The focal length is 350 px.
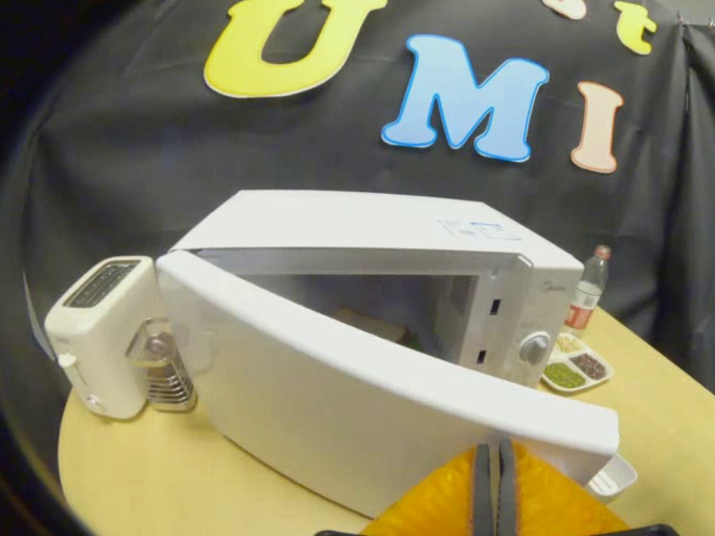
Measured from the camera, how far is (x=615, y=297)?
80.8cm

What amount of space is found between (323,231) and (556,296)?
0.883 ft

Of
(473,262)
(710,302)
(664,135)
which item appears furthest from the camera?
(664,135)

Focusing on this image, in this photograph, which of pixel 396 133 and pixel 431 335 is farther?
pixel 396 133

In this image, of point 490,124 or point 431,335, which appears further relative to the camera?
point 490,124

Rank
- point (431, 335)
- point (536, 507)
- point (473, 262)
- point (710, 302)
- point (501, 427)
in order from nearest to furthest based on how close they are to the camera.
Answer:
point (536, 507) < point (501, 427) < point (473, 262) < point (431, 335) < point (710, 302)

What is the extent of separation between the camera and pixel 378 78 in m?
0.609

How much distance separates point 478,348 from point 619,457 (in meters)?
0.250

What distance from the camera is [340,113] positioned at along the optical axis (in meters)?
0.629

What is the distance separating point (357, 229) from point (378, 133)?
0.395 m

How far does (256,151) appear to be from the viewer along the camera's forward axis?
0.624m

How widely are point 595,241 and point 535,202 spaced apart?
0.841 feet

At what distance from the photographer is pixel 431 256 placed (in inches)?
12.95

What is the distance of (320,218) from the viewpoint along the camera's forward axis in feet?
1.298

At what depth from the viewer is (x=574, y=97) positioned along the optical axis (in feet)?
2.141

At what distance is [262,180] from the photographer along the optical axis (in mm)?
650

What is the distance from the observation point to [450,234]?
37.2 cm

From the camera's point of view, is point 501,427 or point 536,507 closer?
point 536,507

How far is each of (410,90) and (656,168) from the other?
0.790 m

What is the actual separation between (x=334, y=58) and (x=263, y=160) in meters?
0.264

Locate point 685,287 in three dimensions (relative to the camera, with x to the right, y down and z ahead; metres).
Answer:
(0.950, 0.044, 0.657)

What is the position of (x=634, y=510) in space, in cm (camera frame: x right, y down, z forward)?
(29.9, 34.9, 20.7)

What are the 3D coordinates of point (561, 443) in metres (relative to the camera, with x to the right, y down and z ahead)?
(0.078, 0.084, 0.105)
